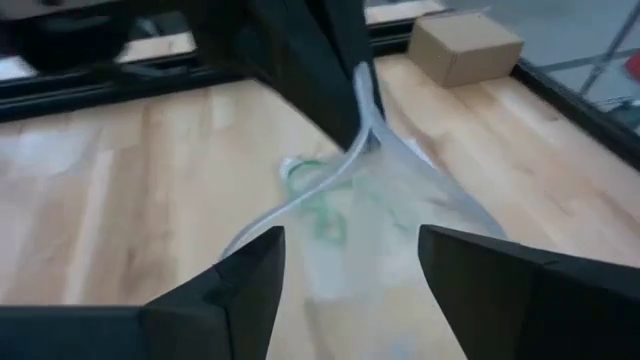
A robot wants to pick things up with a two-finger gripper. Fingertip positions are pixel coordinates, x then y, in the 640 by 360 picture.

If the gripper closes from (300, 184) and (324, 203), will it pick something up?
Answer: Yes

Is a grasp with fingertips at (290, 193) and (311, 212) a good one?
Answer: Yes

